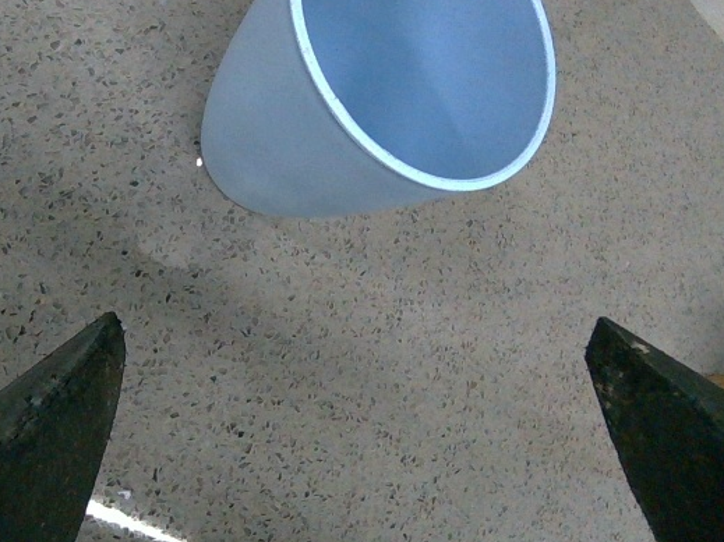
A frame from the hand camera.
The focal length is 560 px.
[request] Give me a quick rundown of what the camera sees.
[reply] A plain light blue cup is at the top of the frame, with its open end facing up and to the right and its upper part cut off by the image edge. Two dark gripper fingers come in from the lower left and lower right. Underneath is a grey speckled surface, with a bright strip of light near the bottom left.
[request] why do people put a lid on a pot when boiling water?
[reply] It traps heat so the water boils faster.
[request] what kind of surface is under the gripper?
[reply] Grey speckled, terrazzo-like surface
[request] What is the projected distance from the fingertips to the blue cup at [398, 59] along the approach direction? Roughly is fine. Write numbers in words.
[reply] eleven centimetres
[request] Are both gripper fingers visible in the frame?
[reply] Yes, one on each side.
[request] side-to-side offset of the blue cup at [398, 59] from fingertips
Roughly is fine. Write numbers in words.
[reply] right: two centimetres
